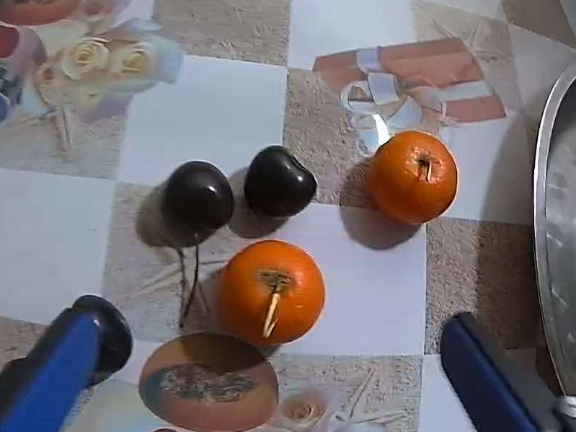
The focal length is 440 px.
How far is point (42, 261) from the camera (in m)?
0.159
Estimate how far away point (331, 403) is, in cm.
16.0
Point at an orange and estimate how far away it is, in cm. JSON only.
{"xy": [410, 168], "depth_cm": 16.0}
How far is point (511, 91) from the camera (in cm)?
21.3
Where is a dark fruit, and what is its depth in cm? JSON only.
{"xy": [278, 184], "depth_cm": 16.2}
